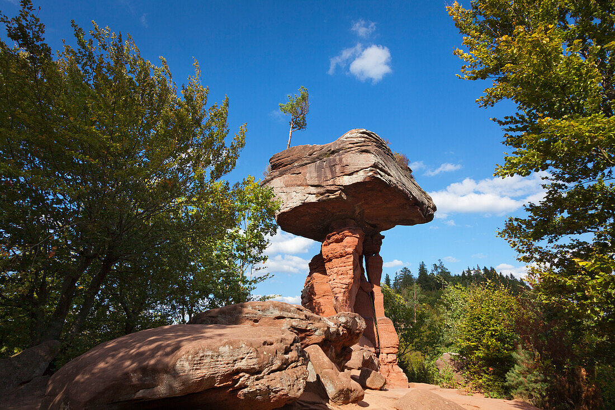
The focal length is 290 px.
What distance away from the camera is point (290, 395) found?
4898 millimetres

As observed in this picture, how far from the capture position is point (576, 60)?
8.14 metres

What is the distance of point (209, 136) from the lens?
37.6 ft

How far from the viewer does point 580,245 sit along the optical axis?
9133 millimetres

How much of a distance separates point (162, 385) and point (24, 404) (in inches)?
140

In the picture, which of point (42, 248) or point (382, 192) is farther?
point (382, 192)

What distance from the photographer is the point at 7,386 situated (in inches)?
243

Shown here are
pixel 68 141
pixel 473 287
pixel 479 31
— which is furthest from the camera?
pixel 473 287

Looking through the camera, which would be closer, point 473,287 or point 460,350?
point 460,350

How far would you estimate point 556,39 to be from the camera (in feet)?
26.9

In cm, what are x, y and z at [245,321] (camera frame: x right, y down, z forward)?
(-174, 325, 823)

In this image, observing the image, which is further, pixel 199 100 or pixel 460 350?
pixel 460 350

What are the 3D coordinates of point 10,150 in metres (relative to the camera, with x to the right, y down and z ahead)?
(-7.78, -1.42, 7.72)

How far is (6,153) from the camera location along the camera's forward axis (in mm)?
7934

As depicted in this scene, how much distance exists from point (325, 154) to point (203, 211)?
8.64m

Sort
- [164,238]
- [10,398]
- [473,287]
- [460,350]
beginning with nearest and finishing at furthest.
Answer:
[10,398], [164,238], [460,350], [473,287]

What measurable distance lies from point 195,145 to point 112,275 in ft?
17.7

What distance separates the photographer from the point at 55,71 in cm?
802

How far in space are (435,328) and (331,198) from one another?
19945 mm

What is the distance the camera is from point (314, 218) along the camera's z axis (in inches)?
731

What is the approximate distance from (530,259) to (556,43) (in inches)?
256

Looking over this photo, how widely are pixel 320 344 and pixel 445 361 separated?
15898mm

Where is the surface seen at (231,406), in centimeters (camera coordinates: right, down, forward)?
(-128, 341, 498)
